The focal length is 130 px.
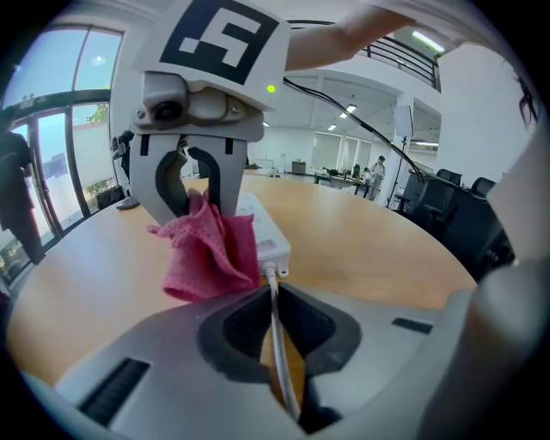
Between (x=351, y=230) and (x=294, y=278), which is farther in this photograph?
(x=351, y=230)

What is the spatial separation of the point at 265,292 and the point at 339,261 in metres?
0.13

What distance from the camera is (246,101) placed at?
3.71 inches

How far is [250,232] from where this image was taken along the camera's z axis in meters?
0.09

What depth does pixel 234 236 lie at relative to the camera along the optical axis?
0.10 meters

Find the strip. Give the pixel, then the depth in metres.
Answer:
(262,228), 0.157 metres

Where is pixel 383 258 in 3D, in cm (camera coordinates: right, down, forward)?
(17.4, 6.3, 17.0)

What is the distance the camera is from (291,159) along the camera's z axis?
15.454ft

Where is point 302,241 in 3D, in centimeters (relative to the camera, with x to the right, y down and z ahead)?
(4.2, 3.4, 19.6)

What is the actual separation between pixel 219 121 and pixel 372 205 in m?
0.49

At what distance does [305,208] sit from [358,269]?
187mm

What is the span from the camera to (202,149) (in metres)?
0.10

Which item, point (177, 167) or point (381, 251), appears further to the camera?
point (381, 251)

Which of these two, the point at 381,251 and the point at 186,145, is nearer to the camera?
the point at 186,145

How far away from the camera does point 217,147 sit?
0.11m

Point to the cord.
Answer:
[273, 279]

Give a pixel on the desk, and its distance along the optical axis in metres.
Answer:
(369, 241), 0.207 metres

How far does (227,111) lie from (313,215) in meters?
0.24

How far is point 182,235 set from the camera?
89mm

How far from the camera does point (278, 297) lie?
86 mm
